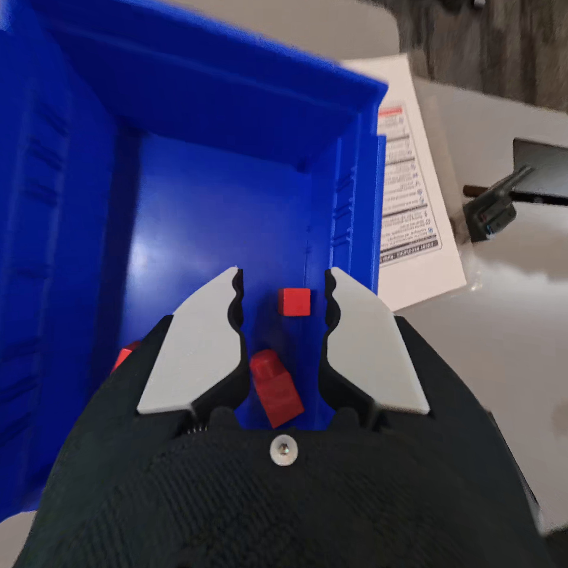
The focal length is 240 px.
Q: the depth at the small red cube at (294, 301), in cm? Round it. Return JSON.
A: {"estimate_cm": 22}
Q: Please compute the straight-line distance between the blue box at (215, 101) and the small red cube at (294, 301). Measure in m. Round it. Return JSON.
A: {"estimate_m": 0.17}
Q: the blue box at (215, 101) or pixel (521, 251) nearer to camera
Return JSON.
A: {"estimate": "blue box at (215, 101)"}
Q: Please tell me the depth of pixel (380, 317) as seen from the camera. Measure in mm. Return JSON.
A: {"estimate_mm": 91}
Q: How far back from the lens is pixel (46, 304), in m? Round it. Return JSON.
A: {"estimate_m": 0.15}
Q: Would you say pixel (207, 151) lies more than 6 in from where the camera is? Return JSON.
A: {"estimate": true}
